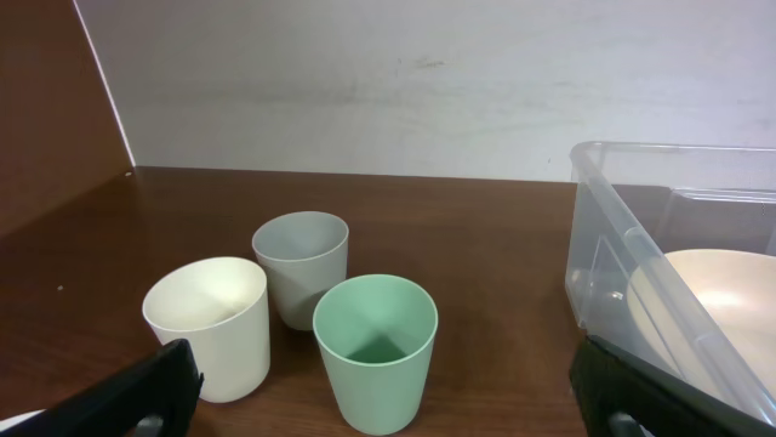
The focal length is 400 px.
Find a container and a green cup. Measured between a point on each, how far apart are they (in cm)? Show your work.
Container: at (672, 198), depth ≈ 34.2 cm
Green cup: at (376, 319), depth ≈ 28.7 cm
Gap across the image ≈ 27.3 cm
Depth gap = 34.2 − 28.7 = 5.5 cm
Total distance = √(gap across the image² + depth gap²) = √(27.3² + 5.5²) = 27.8 cm
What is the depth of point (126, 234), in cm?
49.3
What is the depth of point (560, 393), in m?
0.28
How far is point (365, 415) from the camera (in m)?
0.24
